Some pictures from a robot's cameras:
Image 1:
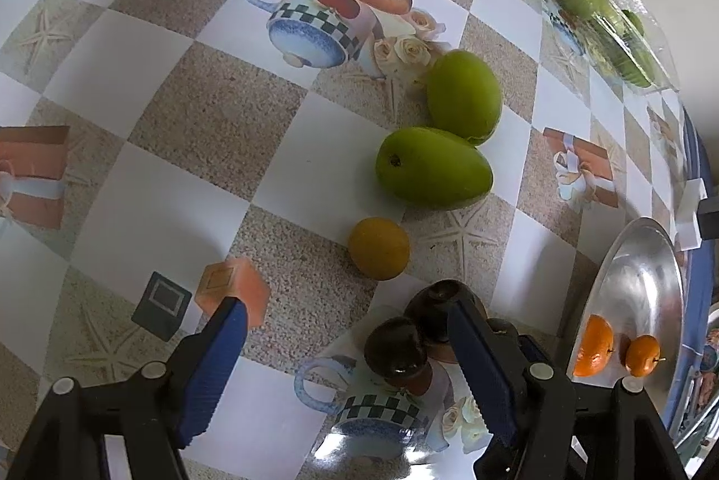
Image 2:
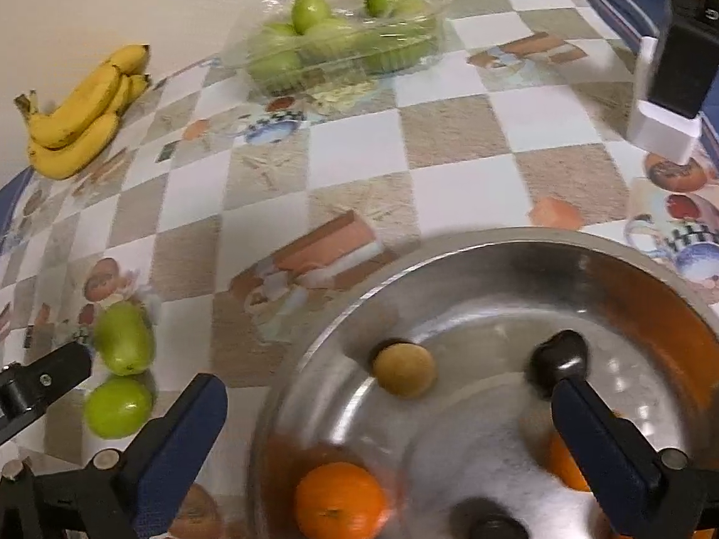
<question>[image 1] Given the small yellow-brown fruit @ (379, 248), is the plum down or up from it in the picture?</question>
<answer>Down.</answer>
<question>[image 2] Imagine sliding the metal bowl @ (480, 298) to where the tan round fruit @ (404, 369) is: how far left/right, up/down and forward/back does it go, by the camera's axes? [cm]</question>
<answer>3.8 centimeters to the left, then 3.0 centimeters down, then 1.5 centimeters back.</answer>
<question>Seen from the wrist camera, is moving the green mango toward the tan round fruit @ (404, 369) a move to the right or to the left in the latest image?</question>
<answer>Right.</answer>
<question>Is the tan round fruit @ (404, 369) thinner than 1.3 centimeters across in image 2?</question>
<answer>No.</answer>
